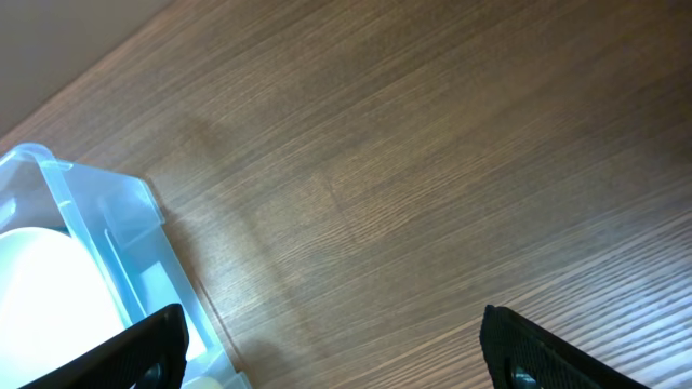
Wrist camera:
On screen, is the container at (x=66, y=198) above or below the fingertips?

Above.

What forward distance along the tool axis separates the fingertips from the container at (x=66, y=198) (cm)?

20.7 cm.

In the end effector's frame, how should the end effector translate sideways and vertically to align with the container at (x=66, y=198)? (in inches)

Left by 9.8 in, down by 2.4 in.

